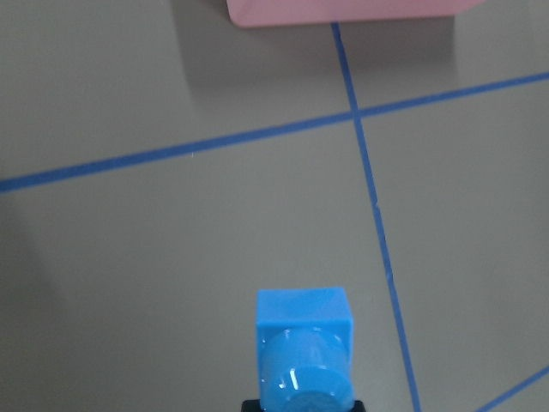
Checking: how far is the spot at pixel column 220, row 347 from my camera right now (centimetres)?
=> Approximately 38.6 cm.
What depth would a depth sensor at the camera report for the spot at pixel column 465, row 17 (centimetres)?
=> Approximately 50.8 cm.
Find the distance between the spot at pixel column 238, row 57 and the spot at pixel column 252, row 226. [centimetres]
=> Approximately 16.7 cm.
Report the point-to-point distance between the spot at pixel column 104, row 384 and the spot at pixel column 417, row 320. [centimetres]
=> Approximately 34.4 cm.
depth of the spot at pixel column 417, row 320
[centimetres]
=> Approximately 47.5 cm.
